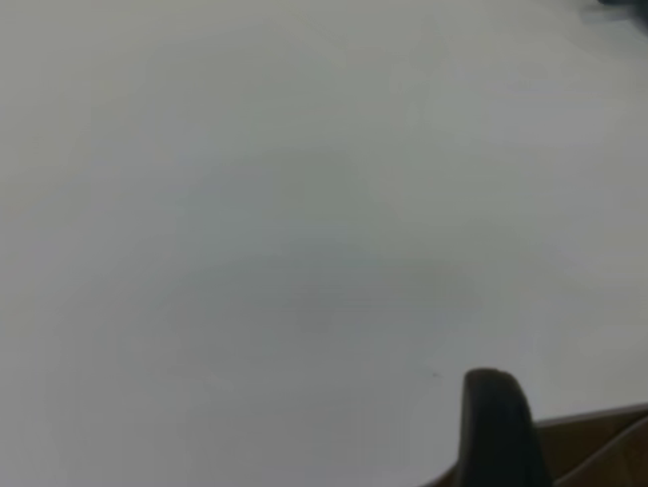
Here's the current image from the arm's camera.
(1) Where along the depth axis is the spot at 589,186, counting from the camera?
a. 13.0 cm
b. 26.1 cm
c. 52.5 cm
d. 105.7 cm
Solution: c
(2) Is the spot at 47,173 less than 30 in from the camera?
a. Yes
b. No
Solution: a
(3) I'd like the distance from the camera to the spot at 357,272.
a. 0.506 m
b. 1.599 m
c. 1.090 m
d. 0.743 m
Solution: a
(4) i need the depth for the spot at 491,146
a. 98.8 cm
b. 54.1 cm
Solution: b
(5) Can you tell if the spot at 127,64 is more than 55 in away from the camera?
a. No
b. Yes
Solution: a
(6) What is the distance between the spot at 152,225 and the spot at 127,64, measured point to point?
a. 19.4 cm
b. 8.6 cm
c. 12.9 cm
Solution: c
